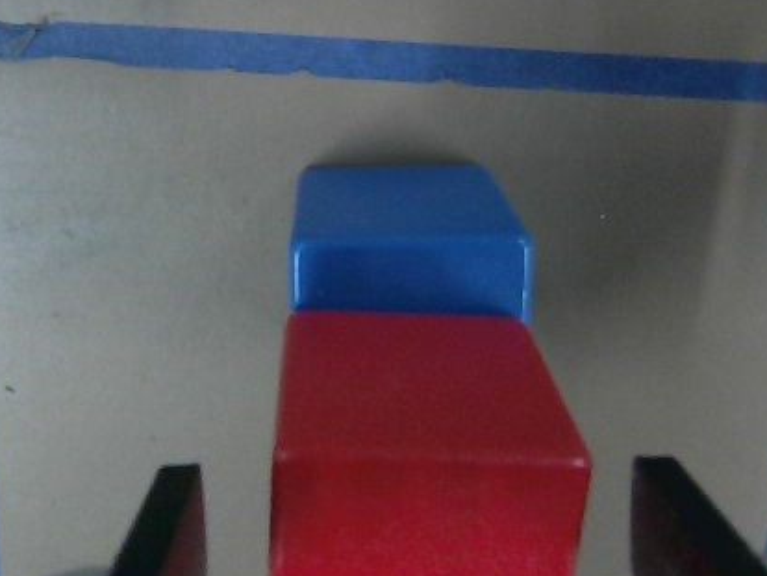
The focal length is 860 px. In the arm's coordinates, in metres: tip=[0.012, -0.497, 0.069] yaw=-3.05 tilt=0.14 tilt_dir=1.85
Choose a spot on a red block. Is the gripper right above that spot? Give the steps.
Red block: pixel (430, 460)
Where the gripper would land: (413, 493)
Error right in the image: about 0.001 m
Error up in the image: about 0.021 m
Image right, in the arm's axes = (cos(yaw), sin(yaw)) = (cos(-3.05), sin(-3.05)) = (-0.996, -0.091)
Image up, in the arm's axes = (-sin(yaw), cos(yaw)) = (0.091, -0.996)
Move = error right * image right + error up * image up = 0.001 * (-0.996, -0.091) + 0.021 * (0.091, -0.996) = (0.001, -0.021) m
New position = tip + move = (0.012, -0.497) + (0.001, -0.021) = (0.013, -0.518) m
Distance to move = sqrt(0.001^2 + (-0.021)^2) = 0.021 m
Lined up (within 0.02 m)? 0.021 >= 0.02, so no
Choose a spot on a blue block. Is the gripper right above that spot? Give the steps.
Blue block: pixel (389, 239)
Where the gripper would land: (413, 493)
Error right in the image: about -0.002 m
Error up in the image: about 0.041 m
Image right, in the arm's axes = (cos(yaw), sin(yaw)) = (cos(-3.05), sin(-3.05)) = (-0.996, -0.091)
Image up, in the arm's axes = (-sin(yaw), cos(yaw)) = (0.091, -0.996)
Move = error right * image right + error up * image up = -0.002 * (-0.996, -0.091) + 0.041 * (0.091, -0.996) = (0.006, -0.041) m
New position = tip + move = (0.012, -0.497) + (0.006, -0.041) = (0.018, -0.538) m
Distance to move = sqrt(0.006^2 + (-0.041)^2) = 0.041 m
Lined up (within 0.02 m)? 0.041 >= 0.02, so no
